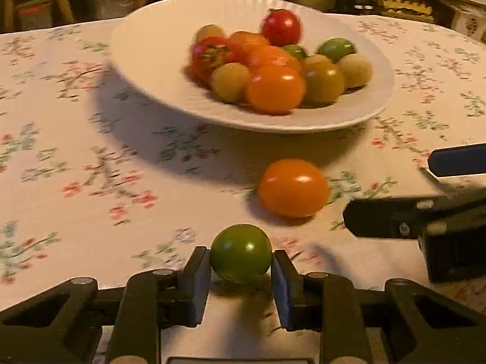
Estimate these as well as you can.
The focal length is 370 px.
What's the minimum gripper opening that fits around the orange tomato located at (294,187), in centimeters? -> 3.8 centimeters
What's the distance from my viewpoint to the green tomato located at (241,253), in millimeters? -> 145 millimeters
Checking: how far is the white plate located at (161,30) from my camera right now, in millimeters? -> 284 millimeters
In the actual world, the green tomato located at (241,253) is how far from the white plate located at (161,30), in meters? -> 0.213 meters
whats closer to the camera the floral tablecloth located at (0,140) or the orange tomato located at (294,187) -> the orange tomato
